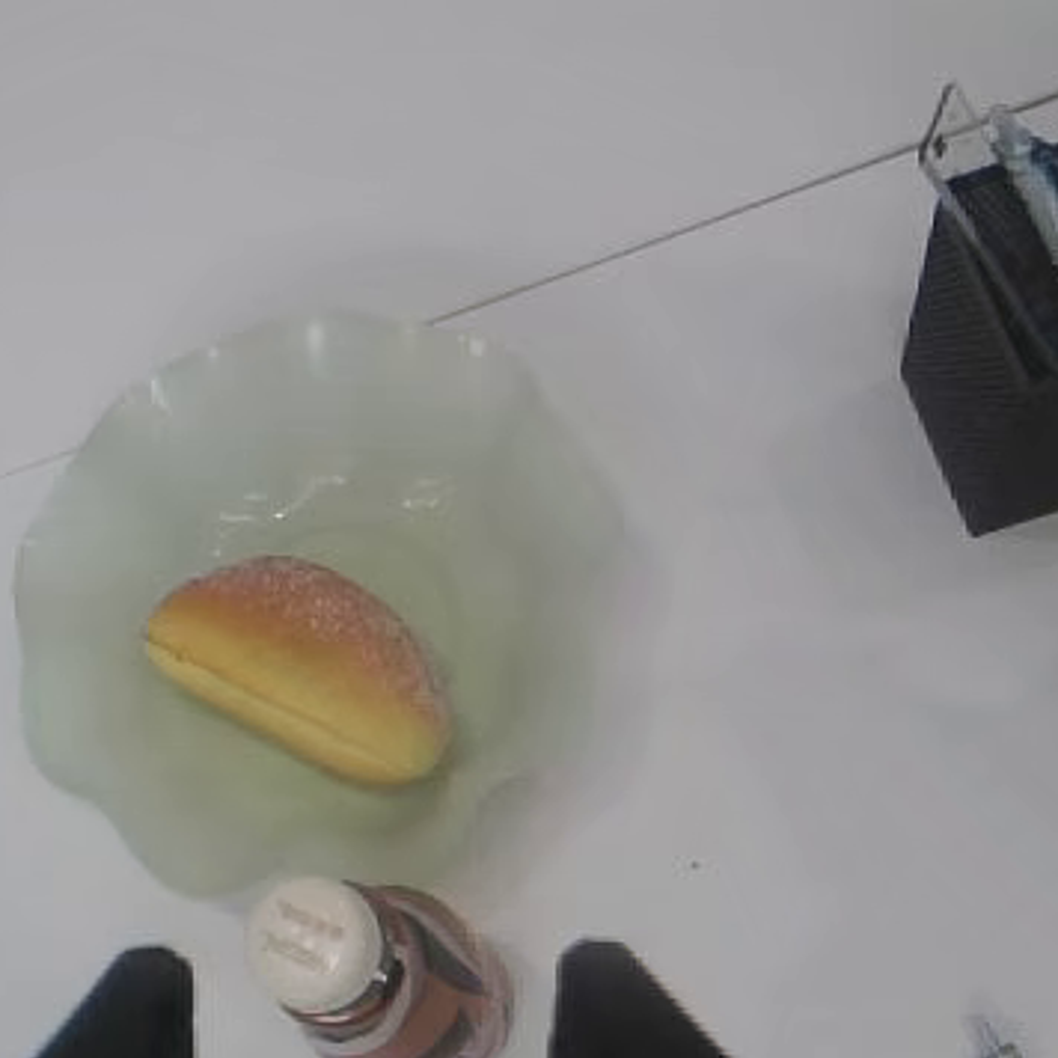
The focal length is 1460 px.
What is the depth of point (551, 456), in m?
0.510
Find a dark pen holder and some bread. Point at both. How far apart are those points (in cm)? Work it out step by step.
Dark pen holder: pixel (1029, 438), depth ≈ 44.0 cm
Bread: pixel (268, 637), depth ≈ 48.9 cm
Difference across the image ≈ 23.7 cm
Depth difference = 48.9 - 44.0 = 4.9 cm
Straight-line distance = √(difference across the image² + depth difference²) = √(23.7² + 4.9²) = 24.2 cm
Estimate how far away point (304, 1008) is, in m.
0.350
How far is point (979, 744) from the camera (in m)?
0.485
